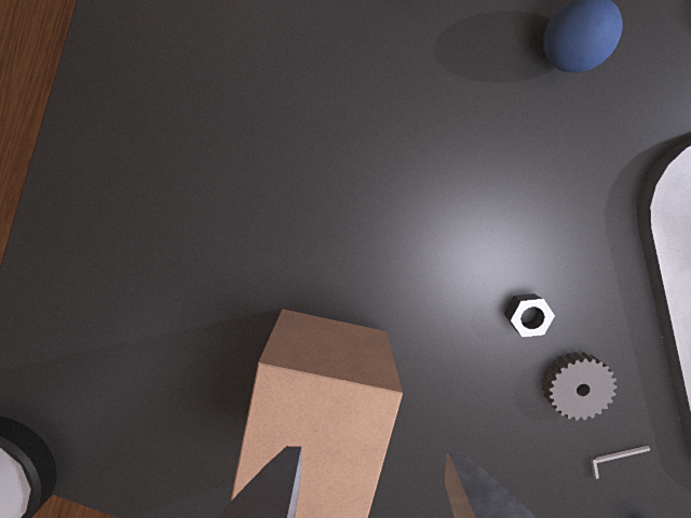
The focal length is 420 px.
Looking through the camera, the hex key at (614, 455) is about 32 centimeters away.
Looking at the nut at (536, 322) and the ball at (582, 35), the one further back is the nut.
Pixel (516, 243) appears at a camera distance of 29 centimeters.
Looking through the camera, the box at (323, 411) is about 22 centimeters away.
